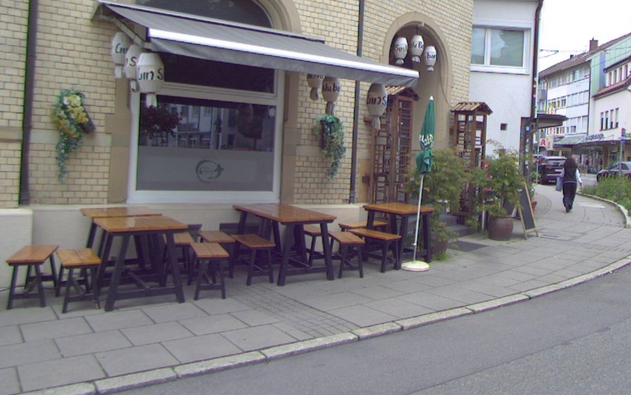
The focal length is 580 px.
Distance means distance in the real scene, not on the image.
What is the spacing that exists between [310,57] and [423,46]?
18.6 ft

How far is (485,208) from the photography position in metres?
10.6

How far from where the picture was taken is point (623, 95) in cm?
4928

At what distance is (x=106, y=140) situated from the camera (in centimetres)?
739

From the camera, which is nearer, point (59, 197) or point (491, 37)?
point (59, 197)

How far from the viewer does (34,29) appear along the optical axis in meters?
6.86

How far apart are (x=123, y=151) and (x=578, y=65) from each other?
6408 cm

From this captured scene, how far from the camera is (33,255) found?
23.0 ft

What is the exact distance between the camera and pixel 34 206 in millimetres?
6992

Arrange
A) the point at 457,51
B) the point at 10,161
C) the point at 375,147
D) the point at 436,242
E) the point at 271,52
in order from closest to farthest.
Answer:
the point at 271,52
the point at 10,161
the point at 436,242
the point at 375,147
the point at 457,51

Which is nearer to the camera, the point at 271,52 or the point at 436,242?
the point at 271,52

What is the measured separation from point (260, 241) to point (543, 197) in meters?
14.8

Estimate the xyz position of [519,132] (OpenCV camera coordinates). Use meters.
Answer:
(5.23, -1.58, 14.29)

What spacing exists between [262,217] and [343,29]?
10.0 ft

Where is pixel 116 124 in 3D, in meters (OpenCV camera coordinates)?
(-2.47, -0.89, 7.42)

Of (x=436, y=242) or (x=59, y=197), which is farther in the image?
(x=436, y=242)

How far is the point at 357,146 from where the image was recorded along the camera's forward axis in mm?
9386

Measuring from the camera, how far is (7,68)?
6.47m

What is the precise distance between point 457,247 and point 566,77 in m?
63.3

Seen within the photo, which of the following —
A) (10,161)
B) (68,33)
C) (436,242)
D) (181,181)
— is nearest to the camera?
(10,161)

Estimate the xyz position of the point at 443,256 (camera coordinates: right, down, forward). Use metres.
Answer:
(1.94, 0.85, 8.65)

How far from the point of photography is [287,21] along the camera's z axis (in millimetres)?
8449

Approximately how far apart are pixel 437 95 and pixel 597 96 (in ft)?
175
